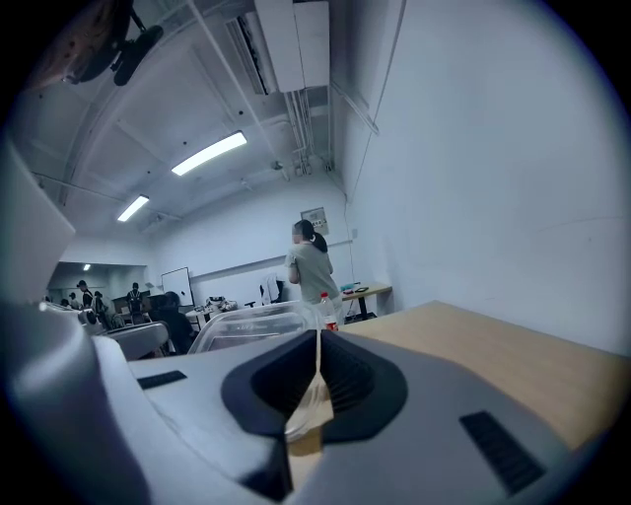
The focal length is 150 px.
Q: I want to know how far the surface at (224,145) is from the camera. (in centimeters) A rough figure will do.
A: 144
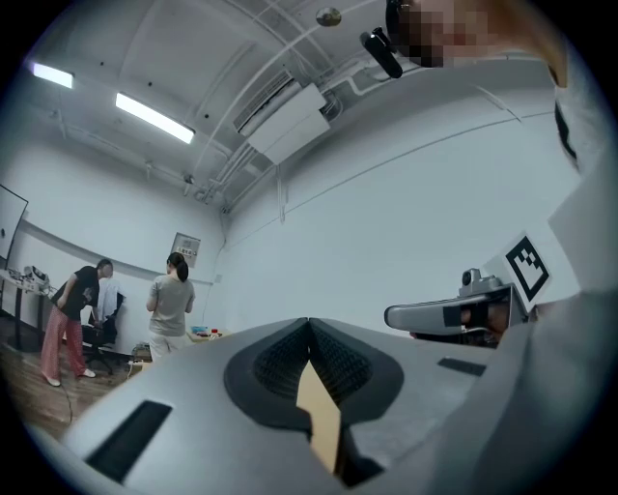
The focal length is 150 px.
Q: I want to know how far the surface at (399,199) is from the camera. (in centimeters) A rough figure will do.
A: 92
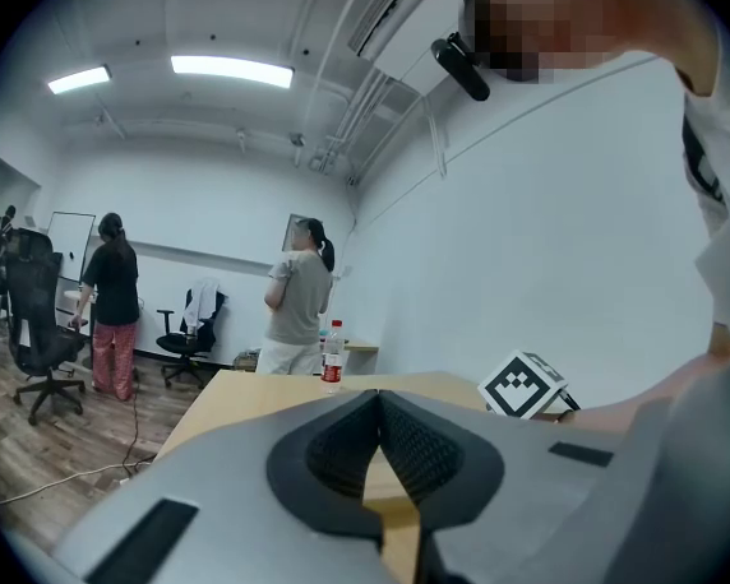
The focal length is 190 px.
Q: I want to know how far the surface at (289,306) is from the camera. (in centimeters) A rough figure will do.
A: 104
